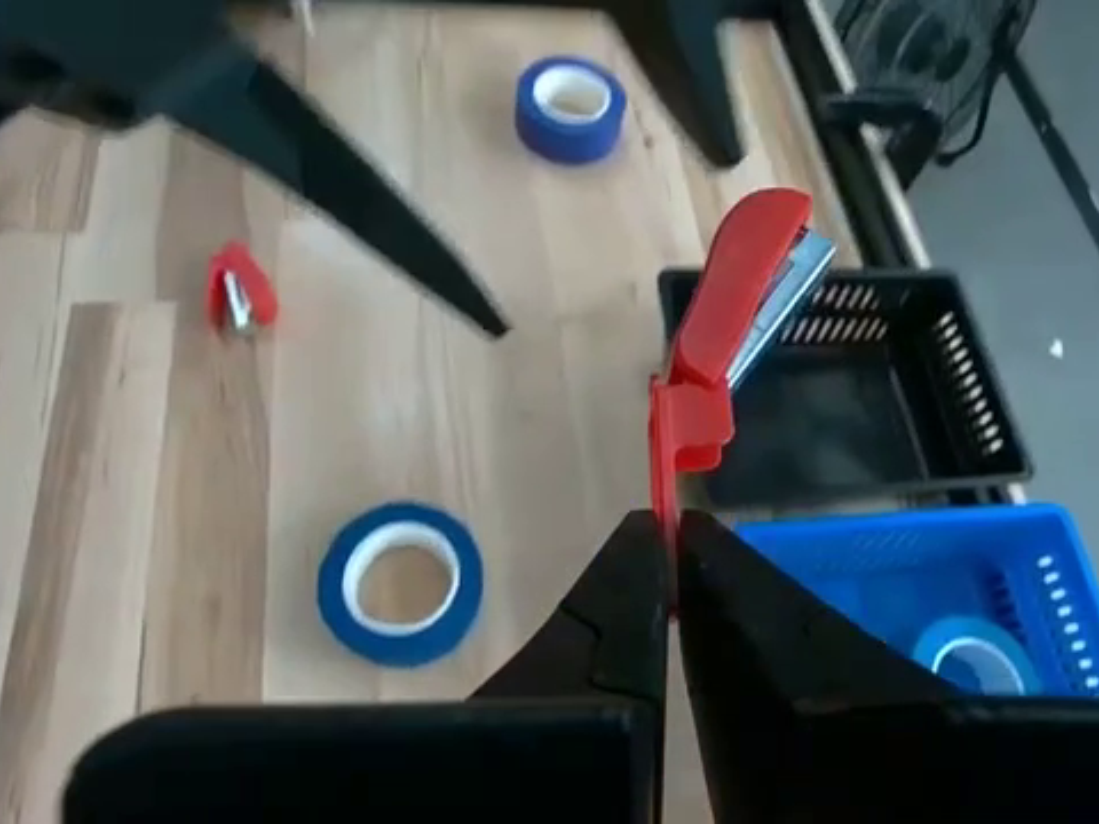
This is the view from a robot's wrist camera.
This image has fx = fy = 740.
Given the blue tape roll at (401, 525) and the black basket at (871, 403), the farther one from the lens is the black basket.
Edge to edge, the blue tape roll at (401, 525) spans 6.2 cm.
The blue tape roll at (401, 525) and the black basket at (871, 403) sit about 24.1 cm from each other.
